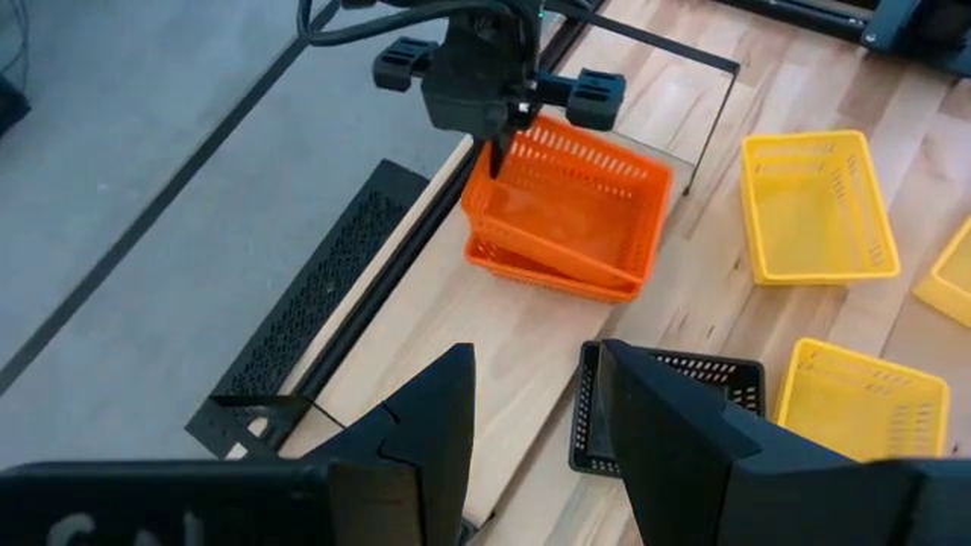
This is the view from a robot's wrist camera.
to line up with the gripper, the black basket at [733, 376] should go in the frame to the left.
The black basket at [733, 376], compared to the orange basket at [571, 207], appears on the right side in the image.
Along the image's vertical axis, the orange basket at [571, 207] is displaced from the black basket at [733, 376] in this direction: up.
